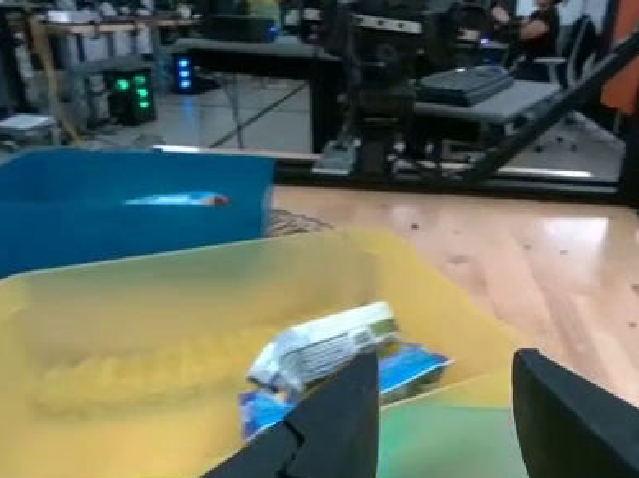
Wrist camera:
[INFO] measured fingertip distance to the yellow tray near (x=145, y=344) (centimetres): 31.4
